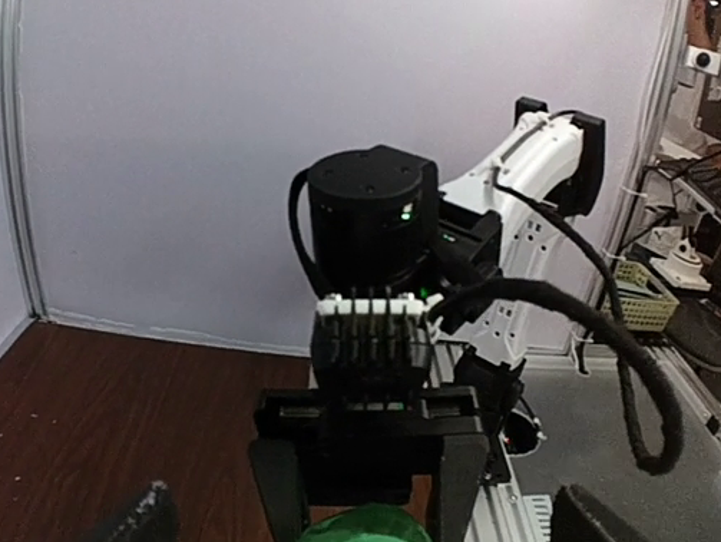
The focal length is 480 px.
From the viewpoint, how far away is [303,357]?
0.769 meters

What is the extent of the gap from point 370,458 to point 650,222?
2.410ft

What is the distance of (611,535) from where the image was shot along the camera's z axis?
0.068m

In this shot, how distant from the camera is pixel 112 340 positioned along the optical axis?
0.725 m

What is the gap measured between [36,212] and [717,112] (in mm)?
1124

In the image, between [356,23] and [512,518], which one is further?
[356,23]

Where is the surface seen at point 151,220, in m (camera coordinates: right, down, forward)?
(-0.336, -0.081, 0.723)

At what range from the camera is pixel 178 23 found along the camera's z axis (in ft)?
1.932

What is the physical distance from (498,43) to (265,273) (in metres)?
0.497

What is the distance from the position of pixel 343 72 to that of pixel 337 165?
0.445m

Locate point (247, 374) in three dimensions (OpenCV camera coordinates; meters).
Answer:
(-0.172, 0.158, 0.708)

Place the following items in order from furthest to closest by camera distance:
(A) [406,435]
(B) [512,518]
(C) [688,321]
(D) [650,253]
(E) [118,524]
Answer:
(C) [688,321] > (D) [650,253] > (B) [512,518] > (A) [406,435] > (E) [118,524]

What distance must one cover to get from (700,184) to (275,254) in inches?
26.95

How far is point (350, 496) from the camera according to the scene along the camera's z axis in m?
0.217

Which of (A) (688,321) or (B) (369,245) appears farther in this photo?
(A) (688,321)

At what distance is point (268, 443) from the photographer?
189 millimetres

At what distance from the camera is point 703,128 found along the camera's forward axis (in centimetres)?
66.3

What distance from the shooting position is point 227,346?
79.4cm

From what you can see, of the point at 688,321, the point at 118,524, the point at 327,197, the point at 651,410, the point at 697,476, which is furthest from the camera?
the point at 688,321

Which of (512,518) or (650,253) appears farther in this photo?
(650,253)

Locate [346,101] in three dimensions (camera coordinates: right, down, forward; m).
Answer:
(-0.020, -0.237, 0.647)

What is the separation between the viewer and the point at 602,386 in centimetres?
77.0

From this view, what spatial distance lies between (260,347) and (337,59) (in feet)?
1.580
